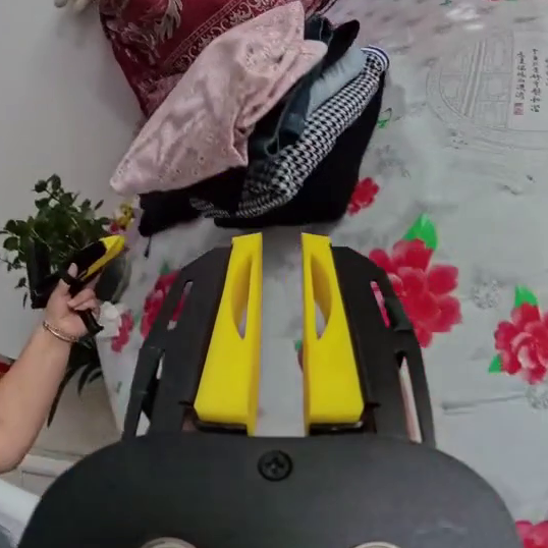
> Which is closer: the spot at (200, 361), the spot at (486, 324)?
Going with the spot at (200, 361).
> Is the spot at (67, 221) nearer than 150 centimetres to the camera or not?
yes
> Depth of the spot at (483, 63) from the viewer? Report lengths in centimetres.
Roughly 31.8 centimetres from the viewpoint.
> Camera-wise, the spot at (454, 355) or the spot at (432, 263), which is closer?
Pretty sure it's the spot at (454, 355).
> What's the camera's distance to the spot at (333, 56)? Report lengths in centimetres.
Depth: 31.8 centimetres.
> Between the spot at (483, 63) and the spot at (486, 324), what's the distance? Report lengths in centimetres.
About 42.6 centimetres, straight-line.
